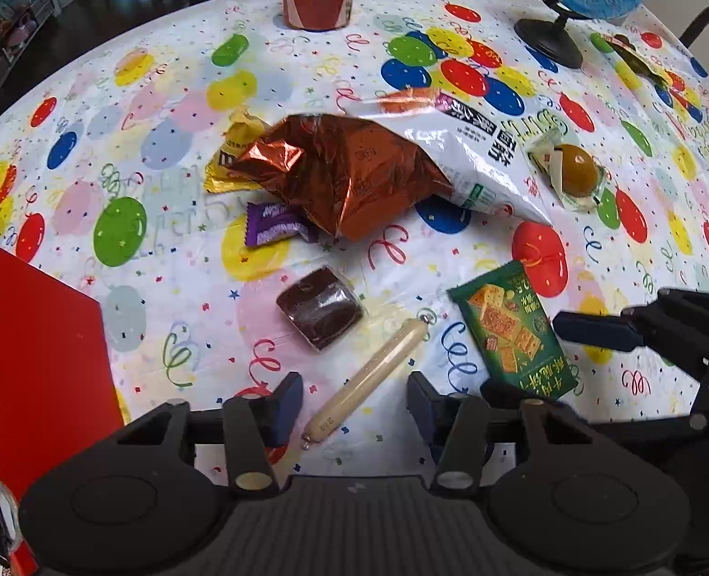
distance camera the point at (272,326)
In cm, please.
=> About 17.5 centimeters.
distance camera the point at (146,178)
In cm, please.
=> About 19.8 centimeters.
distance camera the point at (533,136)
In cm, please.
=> About 23.5 centimeters.
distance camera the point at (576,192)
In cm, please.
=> About 20.8 centimeters.
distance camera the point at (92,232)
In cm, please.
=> About 18.4 centimeters.
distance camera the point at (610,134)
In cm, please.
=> About 25.3 centimeters.
